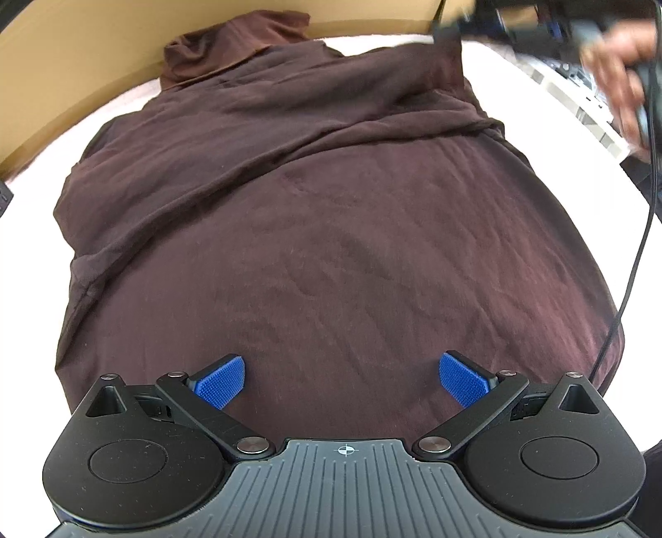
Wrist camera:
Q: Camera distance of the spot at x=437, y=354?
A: about 5.7 in
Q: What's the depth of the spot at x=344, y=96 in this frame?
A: about 8.5 in
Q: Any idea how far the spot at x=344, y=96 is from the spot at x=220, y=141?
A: about 4.0 in
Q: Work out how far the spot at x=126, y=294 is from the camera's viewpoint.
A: about 5.8 in
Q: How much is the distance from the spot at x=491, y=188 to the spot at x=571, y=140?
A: about 7.5 in
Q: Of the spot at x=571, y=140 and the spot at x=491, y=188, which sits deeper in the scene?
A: the spot at x=571, y=140
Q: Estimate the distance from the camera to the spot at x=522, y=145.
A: about 9.3 in
